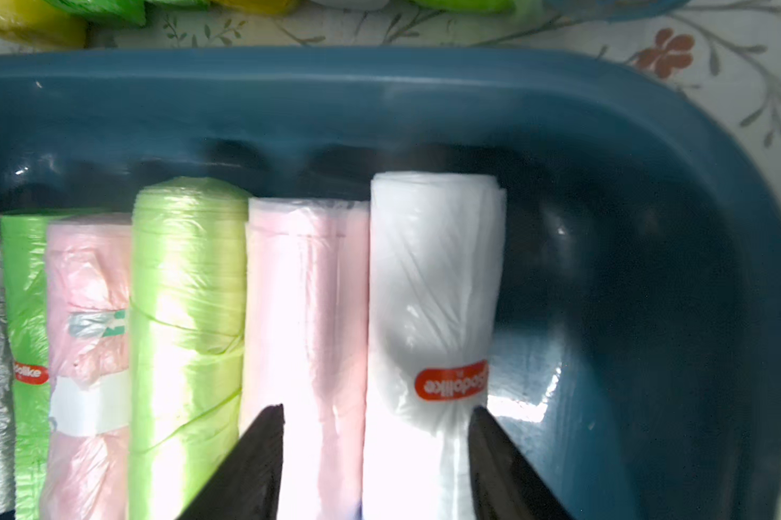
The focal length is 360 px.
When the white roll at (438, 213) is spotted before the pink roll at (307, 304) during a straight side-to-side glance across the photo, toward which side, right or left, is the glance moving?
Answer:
left
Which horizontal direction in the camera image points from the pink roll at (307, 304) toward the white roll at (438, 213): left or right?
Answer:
right
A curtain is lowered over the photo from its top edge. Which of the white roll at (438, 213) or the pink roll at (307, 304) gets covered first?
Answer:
the white roll
